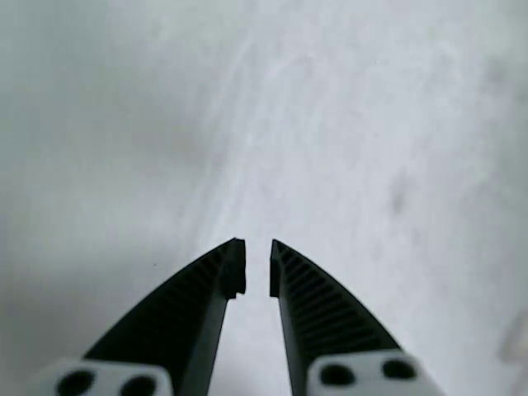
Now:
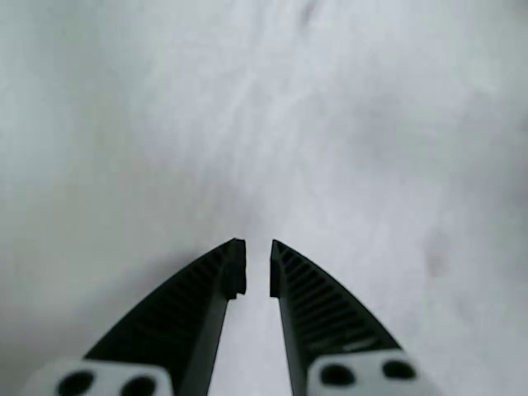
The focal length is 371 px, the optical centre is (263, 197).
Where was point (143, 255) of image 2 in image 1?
[160, 198]
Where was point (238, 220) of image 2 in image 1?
[239, 169]
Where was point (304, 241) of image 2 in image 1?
[294, 186]
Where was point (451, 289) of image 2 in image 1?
[412, 222]
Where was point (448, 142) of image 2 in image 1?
[418, 100]
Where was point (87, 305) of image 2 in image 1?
[117, 239]
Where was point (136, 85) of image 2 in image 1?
[144, 47]
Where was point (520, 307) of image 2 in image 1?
[466, 236]
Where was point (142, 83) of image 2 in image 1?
[149, 46]
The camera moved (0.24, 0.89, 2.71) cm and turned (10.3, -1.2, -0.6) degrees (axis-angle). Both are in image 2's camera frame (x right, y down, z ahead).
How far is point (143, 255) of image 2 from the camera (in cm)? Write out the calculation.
Same point in image 1: (160, 198)
Lens distortion: small
With the camera's turn undone = (160, 198) rotated by (-10.3, 1.2, 0.6) degrees = (166, 264)
Parallax in x = 166 - 143 = 23 px
Pixels from centre = 166 - 263 = -97 px
Depth = (focal length × move right - pixels from centre × move ahead) / parallax = (371 × 0.24 - (-97) × 2.71) / 23 = (89.04 - (-262.87)) / 23 = 351.91 / 23 = 15.3 cm
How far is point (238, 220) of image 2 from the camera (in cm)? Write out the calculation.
Same point in image 1: (239, 169)
Lens distortion: small
With the camera's turn undone = (239, 169) rotated by (-10.3, 1.2, 0.6) degrees = (247, 236)
Parallax in y = 236 - 220 = 16 px
Pixels from centre = 236 - 197 = 39 px
Depth = (focal length × move down - pixels from centre × move ahead) / parallax = (371 × 0.89 - 39 × 2.71) / 16 = (330.19 - 105.69) / 16 = 224.5 / 16 = 14.0 cm
